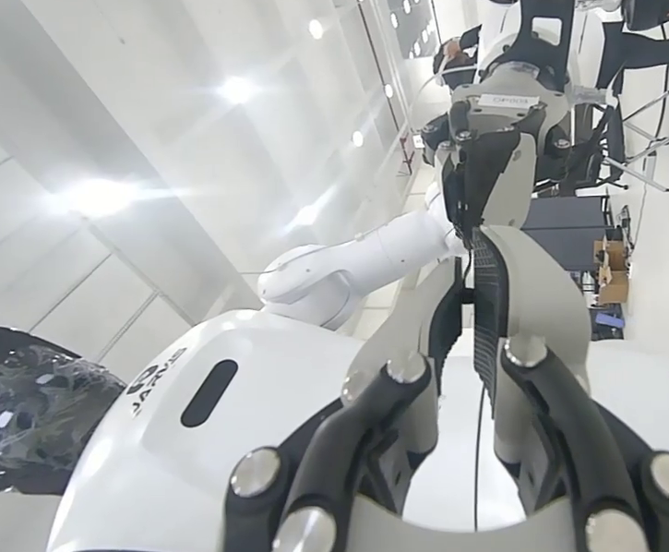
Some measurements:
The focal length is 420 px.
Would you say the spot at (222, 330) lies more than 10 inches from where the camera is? Yes.
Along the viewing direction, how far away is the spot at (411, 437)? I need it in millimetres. 85 millimetres, roughly.
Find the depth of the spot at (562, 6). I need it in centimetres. 21.0 centimetres or so.
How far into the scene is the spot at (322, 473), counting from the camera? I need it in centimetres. The spot at (322, 473) sits about 7.3 centimetres away.
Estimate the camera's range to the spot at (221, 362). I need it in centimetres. That's 49.4 centimetres.
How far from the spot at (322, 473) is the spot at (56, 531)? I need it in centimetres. Estimated: 49.6 centimetres.
